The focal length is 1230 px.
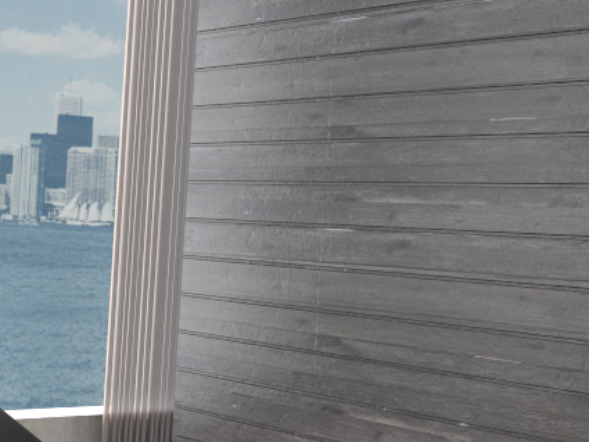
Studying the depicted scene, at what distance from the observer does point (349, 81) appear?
3.64m

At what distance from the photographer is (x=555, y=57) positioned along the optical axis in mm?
3149

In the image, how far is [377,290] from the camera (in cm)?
352

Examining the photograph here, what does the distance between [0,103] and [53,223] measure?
353cm

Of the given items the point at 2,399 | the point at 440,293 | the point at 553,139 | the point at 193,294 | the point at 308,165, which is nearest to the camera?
the point at 553,139

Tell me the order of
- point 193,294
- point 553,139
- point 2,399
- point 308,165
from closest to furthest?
point 553,139 < point 308,165 < point 193,294 < point 2,399

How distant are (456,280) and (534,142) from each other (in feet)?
1.39

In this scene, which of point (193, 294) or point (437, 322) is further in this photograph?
point (193, 294)

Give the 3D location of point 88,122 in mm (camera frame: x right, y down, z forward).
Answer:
(-5586, -2670, 32954)

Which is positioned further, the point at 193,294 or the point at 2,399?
the point at 2,399

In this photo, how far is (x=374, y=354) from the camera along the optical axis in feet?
11.5

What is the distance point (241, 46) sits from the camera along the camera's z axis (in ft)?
13.1

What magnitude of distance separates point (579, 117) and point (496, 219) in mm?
341

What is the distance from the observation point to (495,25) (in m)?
3.28

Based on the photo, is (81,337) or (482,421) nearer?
(482,421)

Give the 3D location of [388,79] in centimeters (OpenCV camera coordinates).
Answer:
(26, -40, 353)

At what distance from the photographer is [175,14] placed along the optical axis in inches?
184

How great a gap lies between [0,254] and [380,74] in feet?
98.3

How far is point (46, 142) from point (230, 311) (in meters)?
29.5

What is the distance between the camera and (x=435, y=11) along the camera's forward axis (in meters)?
3.43

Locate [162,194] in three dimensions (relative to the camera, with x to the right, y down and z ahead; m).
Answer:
(-0.50, -0.10, 4.68)

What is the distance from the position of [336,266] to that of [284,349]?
1.08 feet

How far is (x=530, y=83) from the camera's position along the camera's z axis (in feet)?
10.5
